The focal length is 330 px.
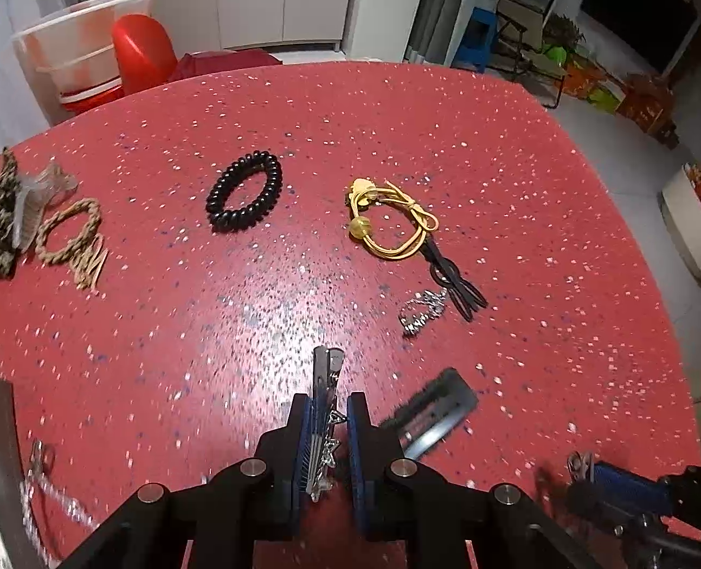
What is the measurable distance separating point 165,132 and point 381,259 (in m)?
0.209

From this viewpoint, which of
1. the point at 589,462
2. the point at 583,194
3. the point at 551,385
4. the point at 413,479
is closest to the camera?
the point at 413,479

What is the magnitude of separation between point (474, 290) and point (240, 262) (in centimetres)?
14.0

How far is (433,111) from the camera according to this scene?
288 mm

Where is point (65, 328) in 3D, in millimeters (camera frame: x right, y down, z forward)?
(-171, 22, 146)

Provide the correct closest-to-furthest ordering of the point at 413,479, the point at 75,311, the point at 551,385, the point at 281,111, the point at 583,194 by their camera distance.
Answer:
the point at 413,479, the point at 75,311, the point at 551,385, the point at 281,111, the point at 583,194

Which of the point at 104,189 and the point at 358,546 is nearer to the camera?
the point at 358,546

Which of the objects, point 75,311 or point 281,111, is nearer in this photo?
point 75,311

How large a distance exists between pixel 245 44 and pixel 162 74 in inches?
39.32

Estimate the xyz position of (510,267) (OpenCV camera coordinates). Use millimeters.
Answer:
(111, -14, 214)

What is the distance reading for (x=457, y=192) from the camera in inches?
9.34

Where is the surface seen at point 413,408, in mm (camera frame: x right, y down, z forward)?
(31, 60, 154)

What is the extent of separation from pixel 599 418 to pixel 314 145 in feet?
0.948

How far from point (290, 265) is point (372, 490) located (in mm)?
140

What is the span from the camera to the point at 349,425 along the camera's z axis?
0.097 meters

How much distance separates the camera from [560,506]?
0.473ft

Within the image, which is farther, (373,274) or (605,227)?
(605,227)

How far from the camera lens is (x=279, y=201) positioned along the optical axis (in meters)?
0.207

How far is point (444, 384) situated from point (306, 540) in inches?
4.10

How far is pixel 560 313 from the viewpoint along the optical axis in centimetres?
20.6

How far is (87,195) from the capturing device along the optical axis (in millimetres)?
192

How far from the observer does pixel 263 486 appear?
0.065 meters

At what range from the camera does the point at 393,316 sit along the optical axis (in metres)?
0.183
